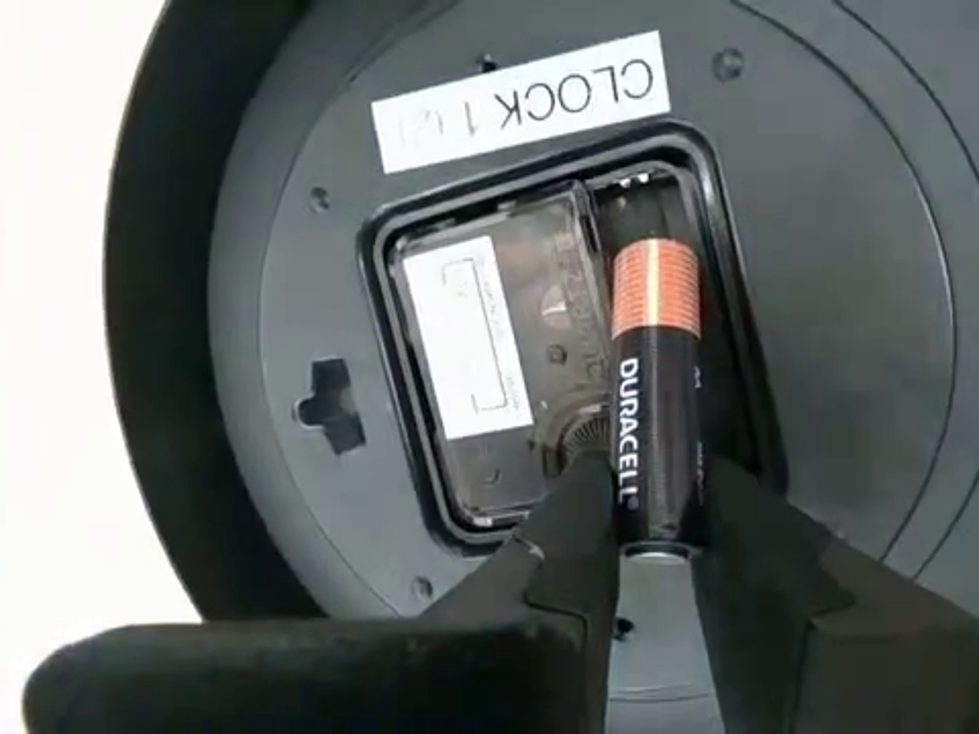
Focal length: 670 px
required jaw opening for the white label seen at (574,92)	1.3 cm.
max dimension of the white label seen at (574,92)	5.4 cm.
